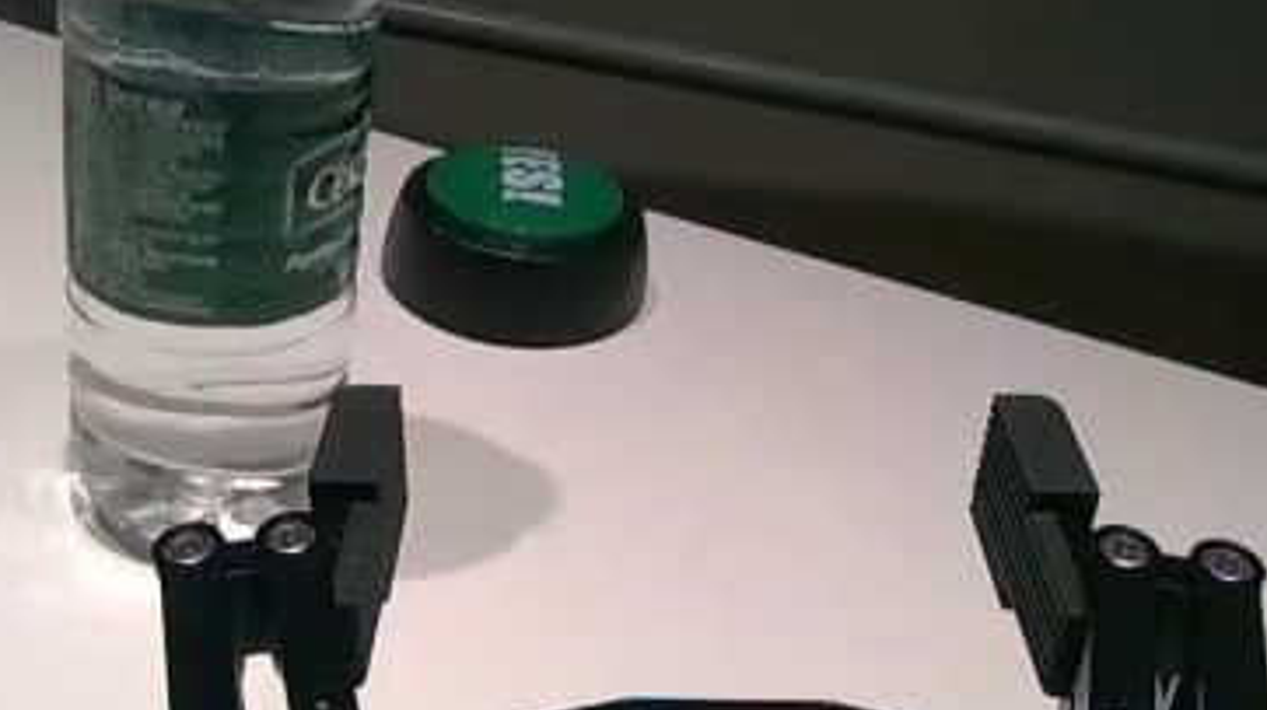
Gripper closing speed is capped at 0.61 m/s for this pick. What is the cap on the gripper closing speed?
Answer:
0.61 m/s
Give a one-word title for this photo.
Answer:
Tabletop
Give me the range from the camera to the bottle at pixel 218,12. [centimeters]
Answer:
about 24.4 centimeters
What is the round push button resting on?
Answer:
a white table
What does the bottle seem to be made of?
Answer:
It seems to be made of clear plastic.
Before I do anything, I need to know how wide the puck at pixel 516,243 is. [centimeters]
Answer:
about 7.8 centimeters
